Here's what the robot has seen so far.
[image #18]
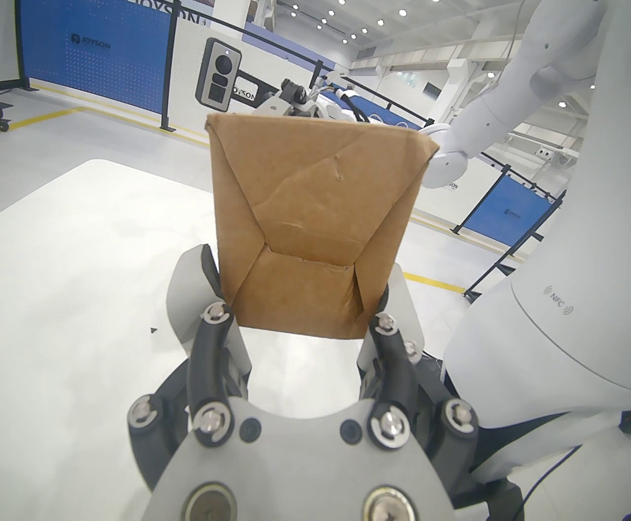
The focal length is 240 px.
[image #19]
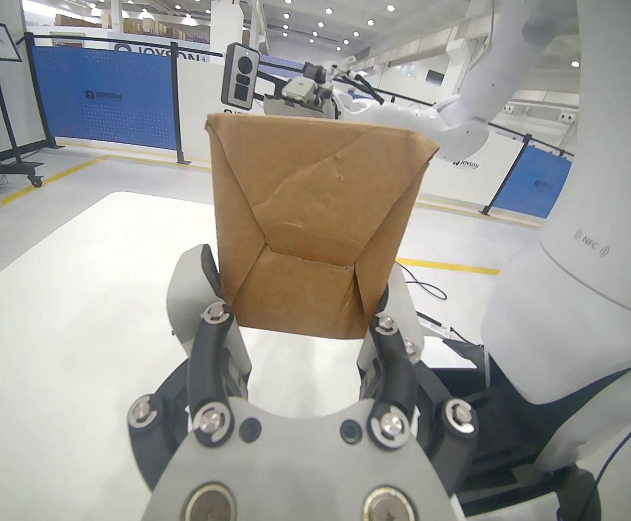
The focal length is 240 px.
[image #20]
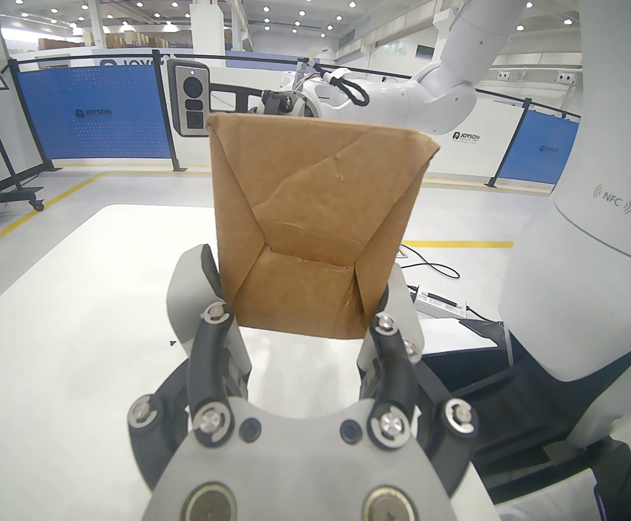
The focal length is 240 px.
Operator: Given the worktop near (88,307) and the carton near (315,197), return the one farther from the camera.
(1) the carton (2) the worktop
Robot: (2) the worktop
